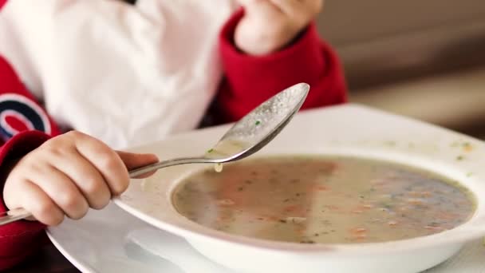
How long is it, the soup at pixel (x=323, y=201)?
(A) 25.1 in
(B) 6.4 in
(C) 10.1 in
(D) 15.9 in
B
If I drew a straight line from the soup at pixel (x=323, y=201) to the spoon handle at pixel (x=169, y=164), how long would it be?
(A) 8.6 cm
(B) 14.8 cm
A
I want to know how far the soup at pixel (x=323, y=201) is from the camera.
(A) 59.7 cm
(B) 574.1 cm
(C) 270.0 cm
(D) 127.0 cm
A
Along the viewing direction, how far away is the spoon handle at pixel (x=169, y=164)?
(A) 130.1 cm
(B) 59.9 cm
B
